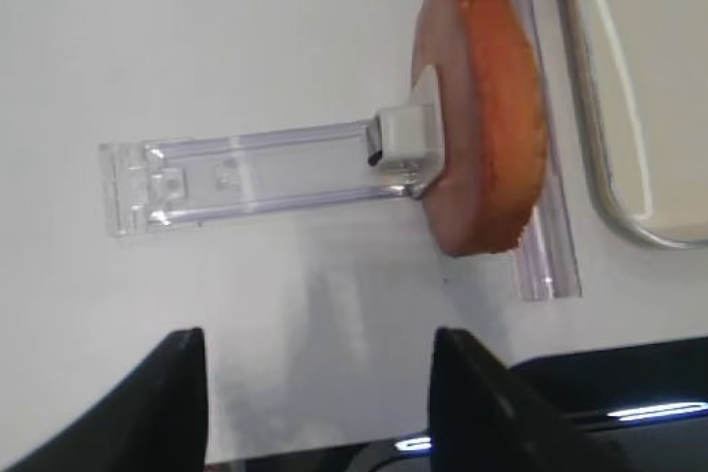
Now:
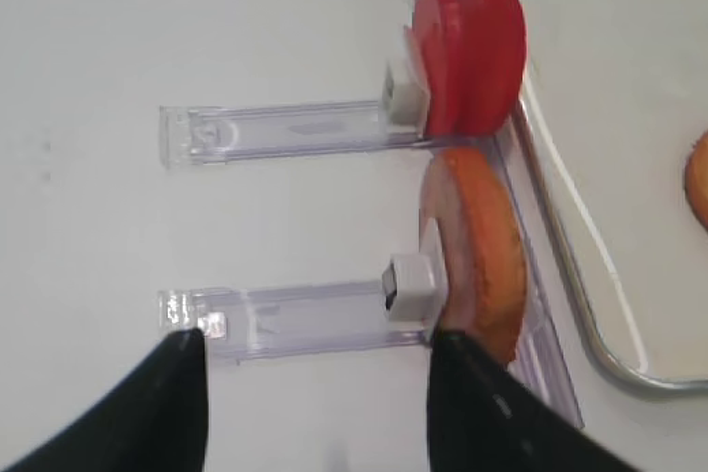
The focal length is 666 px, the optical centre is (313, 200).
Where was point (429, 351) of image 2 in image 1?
[418, 204]
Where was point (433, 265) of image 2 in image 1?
[427, 119]
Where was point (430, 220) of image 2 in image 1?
[428, 67]
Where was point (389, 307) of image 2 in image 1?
[373, 164]
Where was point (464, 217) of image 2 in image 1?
[474, 89]
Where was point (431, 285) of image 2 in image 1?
[425, 147]
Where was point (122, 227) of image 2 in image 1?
[47, 56]
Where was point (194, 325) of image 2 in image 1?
[148, 179]
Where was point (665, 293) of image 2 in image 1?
[692, 128]
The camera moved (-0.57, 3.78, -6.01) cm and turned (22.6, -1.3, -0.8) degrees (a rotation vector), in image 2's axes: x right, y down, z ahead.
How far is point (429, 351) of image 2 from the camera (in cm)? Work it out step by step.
In image 1: (418, 204)
Lens distortion: small
With the camera's turn undone = (418, 204) rotated by (-22.6, 1.3, 0.8) degrees = (442, 484)
Shift in y = 484 - 351 = 133 px
Pixels from centre = 484 - 200 = 284 px
Depth = (focal length × move down - pixels from centre × move ahead) / shift = (666 × 3.78 - 284 × (-6.01)) / 133 = (2517.48 - (-1706.84)) / 133 = 4224.32 / 133 = 31.8 cm
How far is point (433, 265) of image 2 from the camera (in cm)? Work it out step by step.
In image 1: (427, 119)
Lens distortion: small
With the camera's turn undone = (427, 119) rotated by (-22.6, 1.3, 0.8) degrees = (446, 389)
Shift in y = 389 - 265 = 124 px
Pixels from centre = 389 - 200 = 189 px
Depth = (focal length × move down - pixels from centre × move ahead) / shift = (666 × 3.78 - 189 × (-6.01)) / 124 = (2517.48 - (-1135.89)) / 124 = 3653.37 / 124 = 29.5 cm
